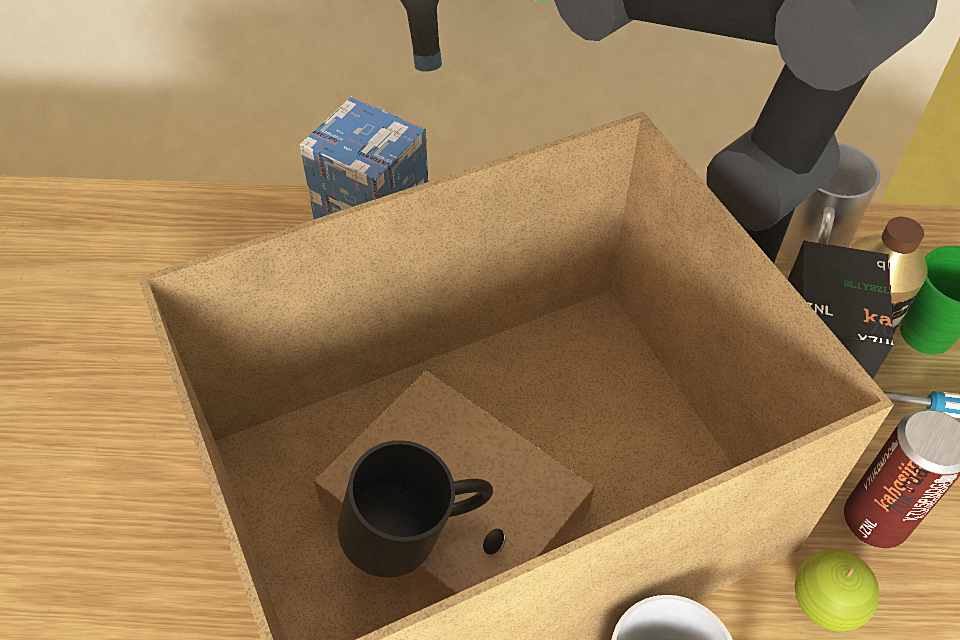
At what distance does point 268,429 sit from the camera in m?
0.841

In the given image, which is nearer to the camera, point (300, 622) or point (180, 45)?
point (300, 622)

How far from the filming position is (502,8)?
3.932 ft

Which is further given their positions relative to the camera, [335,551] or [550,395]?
[550,395]

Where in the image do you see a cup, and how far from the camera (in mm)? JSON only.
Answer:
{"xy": [933, 309], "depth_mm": 848}

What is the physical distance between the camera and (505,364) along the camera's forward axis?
2.900 ft

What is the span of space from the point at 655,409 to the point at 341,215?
0.336 m

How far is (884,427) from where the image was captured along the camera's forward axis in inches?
33.48

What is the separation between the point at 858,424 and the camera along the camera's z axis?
0.603 metres

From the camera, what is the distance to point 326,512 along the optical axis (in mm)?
795

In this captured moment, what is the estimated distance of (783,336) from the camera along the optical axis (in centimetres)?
68.3

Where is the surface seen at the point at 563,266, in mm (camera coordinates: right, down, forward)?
(75, -48, 870)

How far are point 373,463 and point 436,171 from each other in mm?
789

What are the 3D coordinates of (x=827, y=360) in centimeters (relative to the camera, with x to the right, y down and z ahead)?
(23.0, 2.7, 64.5)

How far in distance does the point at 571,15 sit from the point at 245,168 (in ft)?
2.453

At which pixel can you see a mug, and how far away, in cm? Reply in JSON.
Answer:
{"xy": [401, 507], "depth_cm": 74.2}

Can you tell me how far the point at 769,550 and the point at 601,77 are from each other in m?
0.732

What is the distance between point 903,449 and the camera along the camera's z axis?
68.9 cm

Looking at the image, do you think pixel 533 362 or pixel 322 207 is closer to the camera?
pixel 322 207
